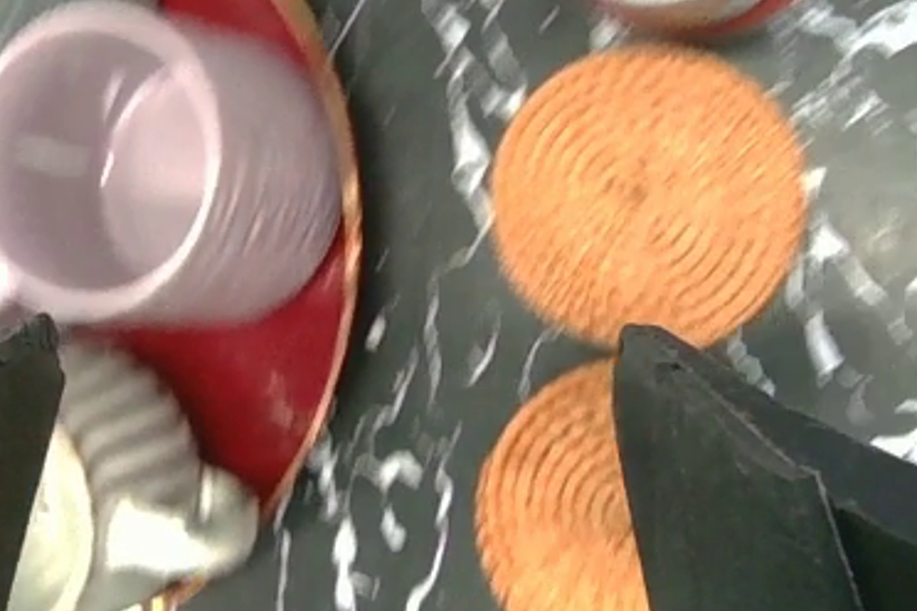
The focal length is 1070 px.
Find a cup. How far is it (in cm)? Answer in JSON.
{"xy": [146, 139], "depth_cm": 36.6}
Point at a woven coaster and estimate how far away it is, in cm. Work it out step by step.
Pixel: (647, 181)
Edge pixels: (494, 195), (802, 195)
Apparent size = 802 − 494 = 308 px
True size ≈ 9.7 cm
Distance = focal length × true size ÷ apparent size = 1070 × 9.7 ÷ 308 = 33.7 cm
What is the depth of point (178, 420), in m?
0.371
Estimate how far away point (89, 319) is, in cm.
31.5
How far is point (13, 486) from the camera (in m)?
0.131
